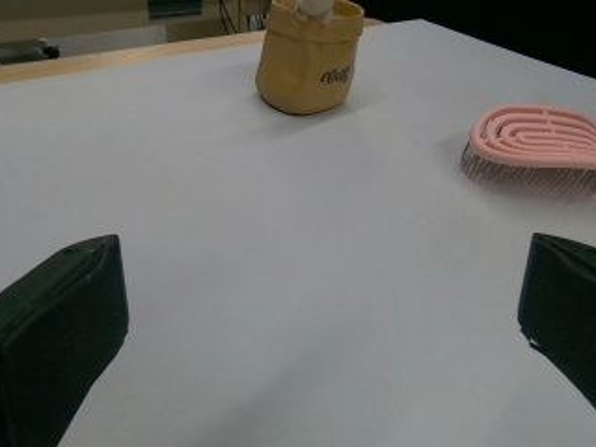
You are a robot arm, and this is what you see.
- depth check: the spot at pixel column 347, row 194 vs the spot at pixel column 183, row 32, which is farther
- The spot at pixel column 183, row 32 is farther.
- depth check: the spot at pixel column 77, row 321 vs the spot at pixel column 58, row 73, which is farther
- The spot at pixel column 58, row 73.
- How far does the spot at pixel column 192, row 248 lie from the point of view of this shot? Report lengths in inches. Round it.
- I'd estimate 8 inches.
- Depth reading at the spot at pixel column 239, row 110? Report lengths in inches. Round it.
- 13 inches or so.
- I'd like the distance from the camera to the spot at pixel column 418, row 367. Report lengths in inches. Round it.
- Maybe 7 inches.
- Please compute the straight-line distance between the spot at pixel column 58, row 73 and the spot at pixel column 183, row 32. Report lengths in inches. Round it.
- Close to 57 inches.
